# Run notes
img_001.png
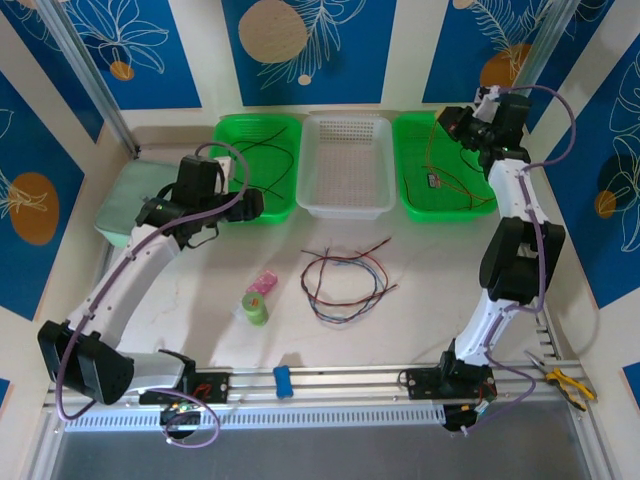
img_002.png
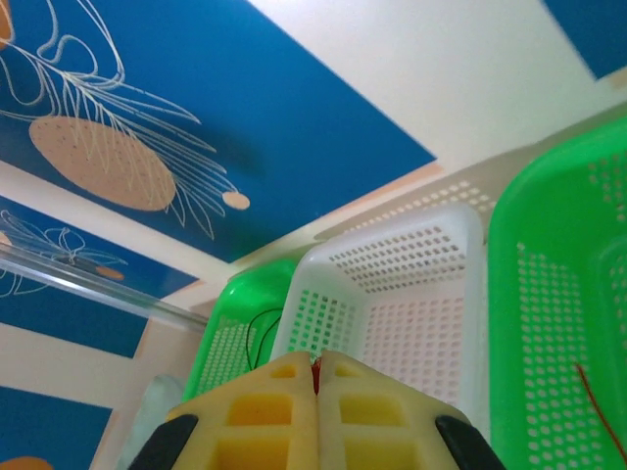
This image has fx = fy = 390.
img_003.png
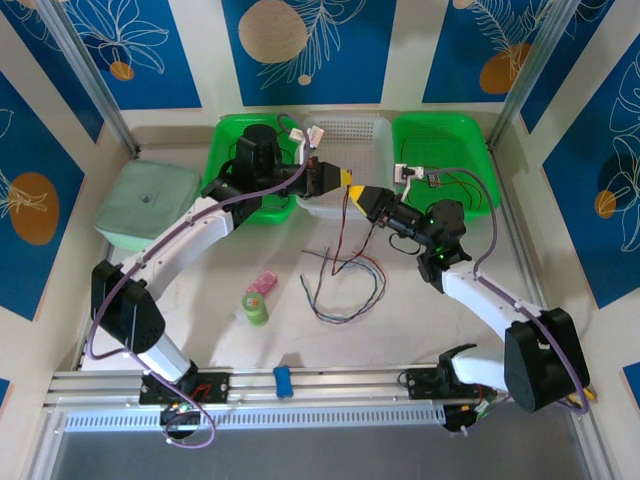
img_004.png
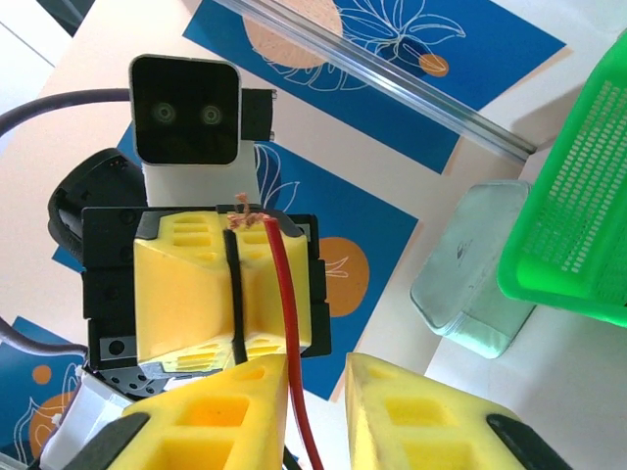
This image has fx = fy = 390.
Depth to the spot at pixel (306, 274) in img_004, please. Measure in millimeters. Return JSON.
{"estimate_mm": 112}
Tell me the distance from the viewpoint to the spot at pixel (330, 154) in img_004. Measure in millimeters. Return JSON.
{"estimate_mm": 800}
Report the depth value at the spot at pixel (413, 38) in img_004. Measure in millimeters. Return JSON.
{"estimate_mm": 683}
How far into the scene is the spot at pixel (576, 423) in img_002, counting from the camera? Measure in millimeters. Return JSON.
{"estimate_mm": 255}
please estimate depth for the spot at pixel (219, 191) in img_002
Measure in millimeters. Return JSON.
{"estimate_mm": 460}
